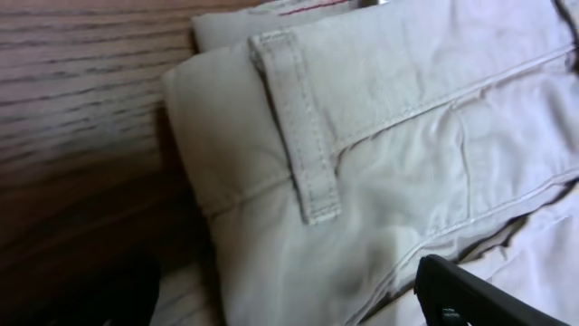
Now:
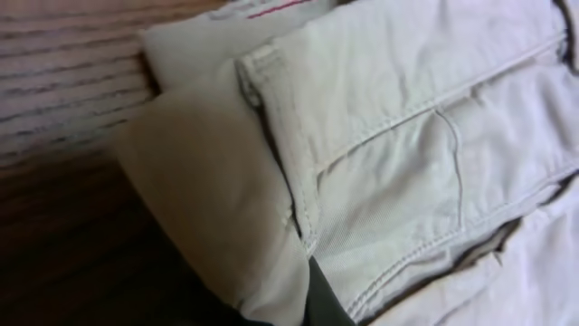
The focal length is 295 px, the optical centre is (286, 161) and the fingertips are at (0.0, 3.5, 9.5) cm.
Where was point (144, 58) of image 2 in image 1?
[194, 39]
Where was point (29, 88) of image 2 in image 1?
[102, 68]
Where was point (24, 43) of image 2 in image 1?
[102, 33]
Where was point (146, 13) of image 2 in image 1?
[193, 10]
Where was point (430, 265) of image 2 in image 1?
[439, 251]
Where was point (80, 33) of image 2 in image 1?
[143, 26]
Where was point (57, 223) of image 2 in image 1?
[114, 179]
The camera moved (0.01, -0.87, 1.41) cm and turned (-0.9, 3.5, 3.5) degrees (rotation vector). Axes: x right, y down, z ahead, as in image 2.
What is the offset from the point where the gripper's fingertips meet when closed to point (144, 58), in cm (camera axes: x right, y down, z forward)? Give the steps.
Match in image 1: (194, 39)
Lens distortion: small
With the camera's turn undone = (194, 39) rotated by (0.9, -3.5, -3.5) degrees = (165, 37)
Shift in x = 165 - 144 = 21 px
Pixels from centre = 165 - 286 = -121 px
Depth = (focal length · move right - pixels from centre · move ahead) / shift = (295 · 0.01 - (-121) · 1.41) / 21 = (2.95 - (-170.61)) / 21 = 173.56 / 21 = 8.3 cm
Right of the camera = (x - centre x) · depth / focal length = (144 - 286) · 8.3 / 295 = -4.0 cm
Down from the camera = (y - centre y) · depth / focal length = (58 - 161) · 8.3 / 295 = -2.9 cm
From the fingertips = (right, down, depth) - fingertips = (-4.0, -2.9, 8.3) - (0.0, 3.5, 9.5) = (-4.0, -6.4, -1.2) cm
Between the fingers? no
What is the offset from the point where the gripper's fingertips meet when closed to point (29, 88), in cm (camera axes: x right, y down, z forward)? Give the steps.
Match in image 1: (102, 68)
Lens distortion: small
With the camera's turn undone = (102, 68) rotated by (0.9, -3.5, -3.5) degrees = (69, 71)
Shift in x = 69 - 29 = 40 px
Pixels from centre = 69 - 286 = -217 px
Depth = (focal length · move right - pixels from centre · move ahead) / shift = (295 · 0.01 - (-217) · 1.41) / 40 = (2.95 - (-305.97)) / 40 = 308.92 / 40 = 7.7 cm
Right of the camera = (x - centre x) · depth / focal length = (29 - 286) · 7.7 / 295 = -6.7 cm
Down from the camera = (y - centre y) · depth / focal length = (88 - 161) · 7.7 / 295 = -1.9 cm
From the fingertips = (right, down, depth) - fingertips = (-6.7, -1.9, 7.7) - (0.0, 3.5, 9.5) = (-6.7, -5.4, -1.8) cm
Between the fingers? no
